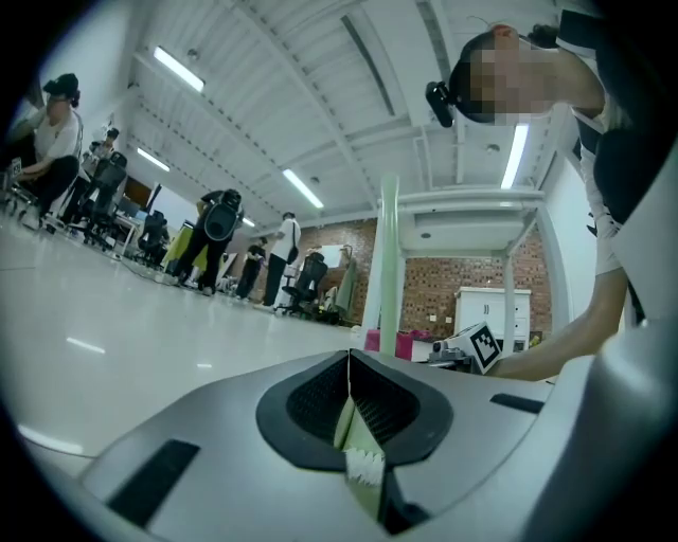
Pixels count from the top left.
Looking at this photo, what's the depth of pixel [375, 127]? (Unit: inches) 78.8 inches
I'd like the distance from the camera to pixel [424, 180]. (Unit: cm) 267.1 centimeters
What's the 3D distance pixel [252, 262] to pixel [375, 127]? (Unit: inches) 138.2 inches
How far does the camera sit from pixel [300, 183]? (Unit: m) 2.987 meters
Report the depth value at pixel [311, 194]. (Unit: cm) 326.6 centimeters
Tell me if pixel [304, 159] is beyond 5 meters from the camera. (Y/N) N
